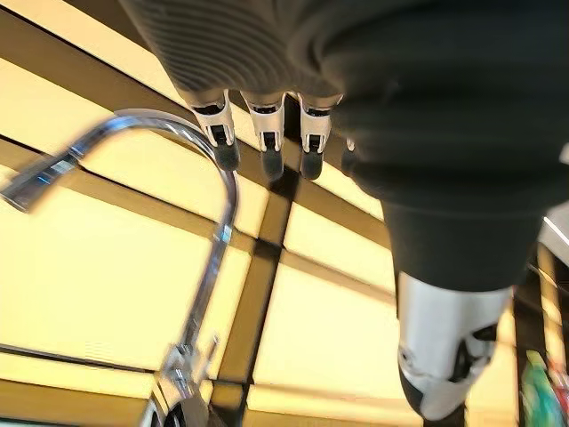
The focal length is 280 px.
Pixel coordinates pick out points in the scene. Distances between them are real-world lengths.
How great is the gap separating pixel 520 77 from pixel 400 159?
25 millimetres

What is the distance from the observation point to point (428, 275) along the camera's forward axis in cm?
8.3

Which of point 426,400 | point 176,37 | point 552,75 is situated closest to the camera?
point 552,75

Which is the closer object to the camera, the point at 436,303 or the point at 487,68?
the point at 487,68

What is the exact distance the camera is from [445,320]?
0.286 ft

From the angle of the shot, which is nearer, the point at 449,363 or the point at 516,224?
the point at 516,224

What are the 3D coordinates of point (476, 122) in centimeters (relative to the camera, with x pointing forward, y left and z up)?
(5.5, -3.7, 2.1)

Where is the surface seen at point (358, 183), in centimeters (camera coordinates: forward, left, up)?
(7.7, -1.9, 1.3)

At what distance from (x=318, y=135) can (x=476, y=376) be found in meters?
0.137

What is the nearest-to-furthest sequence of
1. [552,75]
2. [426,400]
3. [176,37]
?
[552,75] → [176,37] → [426,400]

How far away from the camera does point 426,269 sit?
0.082m

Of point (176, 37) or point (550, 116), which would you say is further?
point (176, 37)

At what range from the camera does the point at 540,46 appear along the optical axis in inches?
1.84

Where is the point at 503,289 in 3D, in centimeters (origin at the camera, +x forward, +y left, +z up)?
(7.9, -6.0, -1.7)

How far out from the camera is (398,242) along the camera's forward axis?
82mm

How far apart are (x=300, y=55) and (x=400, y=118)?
0.030m

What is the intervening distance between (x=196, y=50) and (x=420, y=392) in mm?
135

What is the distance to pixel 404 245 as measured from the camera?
3.19 inches

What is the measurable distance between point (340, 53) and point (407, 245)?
0.052 meters

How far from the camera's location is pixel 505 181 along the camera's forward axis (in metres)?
0.061

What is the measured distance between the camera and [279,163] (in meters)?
0.204

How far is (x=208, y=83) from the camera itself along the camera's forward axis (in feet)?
0.295

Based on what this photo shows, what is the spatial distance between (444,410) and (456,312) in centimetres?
4.7
